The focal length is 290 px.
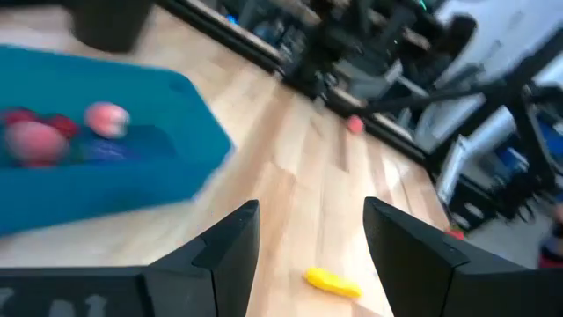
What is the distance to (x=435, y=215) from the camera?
0.546 m

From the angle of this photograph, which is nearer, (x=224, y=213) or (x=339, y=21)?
(x=224, y=213)

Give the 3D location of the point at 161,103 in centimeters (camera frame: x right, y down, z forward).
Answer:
(-13.3, -6.2, 30.6)

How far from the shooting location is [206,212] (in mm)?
274

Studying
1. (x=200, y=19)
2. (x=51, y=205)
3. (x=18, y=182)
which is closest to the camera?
(x=18, y=182)

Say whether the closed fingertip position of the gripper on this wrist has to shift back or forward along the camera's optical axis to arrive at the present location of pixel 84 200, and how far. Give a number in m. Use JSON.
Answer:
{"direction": "forward", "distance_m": 0.079}

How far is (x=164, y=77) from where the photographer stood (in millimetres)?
289

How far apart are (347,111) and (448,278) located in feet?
2.089

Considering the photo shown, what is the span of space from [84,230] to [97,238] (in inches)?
0.43

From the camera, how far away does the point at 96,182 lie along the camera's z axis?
0.179 m

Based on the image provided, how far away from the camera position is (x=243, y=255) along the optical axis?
79mm

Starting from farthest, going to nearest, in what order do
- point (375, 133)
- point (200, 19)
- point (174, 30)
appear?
point (375, 133), point (200, 19), point (174, 30)

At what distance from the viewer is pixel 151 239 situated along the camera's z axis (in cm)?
22.7

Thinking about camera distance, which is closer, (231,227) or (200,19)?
(231,227)

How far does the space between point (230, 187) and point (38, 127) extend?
0.173m

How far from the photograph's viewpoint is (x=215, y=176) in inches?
12.50

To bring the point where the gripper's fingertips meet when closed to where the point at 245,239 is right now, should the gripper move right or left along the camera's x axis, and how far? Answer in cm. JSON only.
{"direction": "left", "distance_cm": 2.1}

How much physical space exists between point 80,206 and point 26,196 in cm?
3.5

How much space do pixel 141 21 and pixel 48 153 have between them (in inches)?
9.59

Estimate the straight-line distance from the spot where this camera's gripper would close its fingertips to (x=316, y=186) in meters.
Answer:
0.300

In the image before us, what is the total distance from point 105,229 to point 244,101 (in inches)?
12.55

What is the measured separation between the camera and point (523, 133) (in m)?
0.679

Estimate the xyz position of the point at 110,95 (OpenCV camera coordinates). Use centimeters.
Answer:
(-16.5, -6.2, 26.8)

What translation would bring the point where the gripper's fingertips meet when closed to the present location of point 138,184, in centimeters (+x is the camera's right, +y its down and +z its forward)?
(-11.6, -0.2, 9.6)

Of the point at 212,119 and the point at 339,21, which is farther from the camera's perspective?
the point at 339,21

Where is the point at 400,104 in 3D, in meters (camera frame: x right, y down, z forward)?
(0.267, -0.131, 0.652)

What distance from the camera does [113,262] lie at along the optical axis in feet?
0.658
